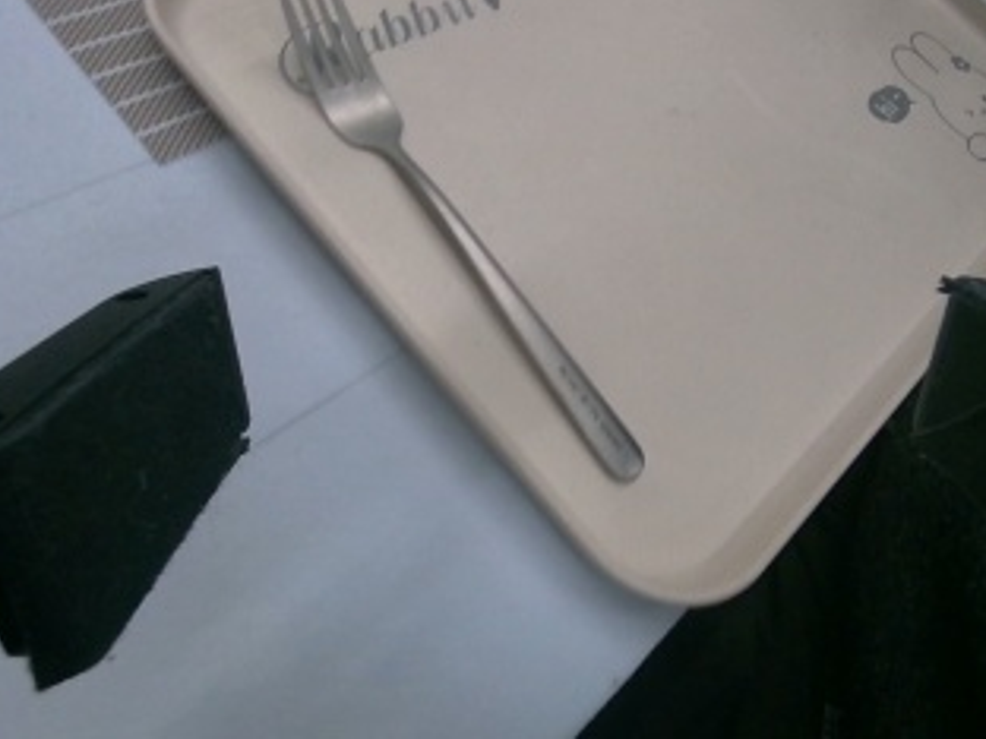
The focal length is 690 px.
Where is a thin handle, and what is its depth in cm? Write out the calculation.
Location: (586, 408)
Opposite edges: (413, 159), (634, 475)
Apparent size = sqrt((634 - 413)^2 + (475 - 159)^2) = 386 px
Physical size ≈ 12.3 cm
Depth = focal length * physical size / apparent size = 690 * 12.3 / 386 = 22.0 cm
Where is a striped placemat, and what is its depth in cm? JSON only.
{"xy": [90, 11], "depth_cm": 21.9}
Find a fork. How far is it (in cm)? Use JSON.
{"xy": [358, 108], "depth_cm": 22.9}
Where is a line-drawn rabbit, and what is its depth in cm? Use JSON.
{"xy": [984, 115], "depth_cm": 33.8}
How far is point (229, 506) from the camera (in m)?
0.17
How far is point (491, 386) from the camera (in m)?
0.20
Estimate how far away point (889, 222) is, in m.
0.28
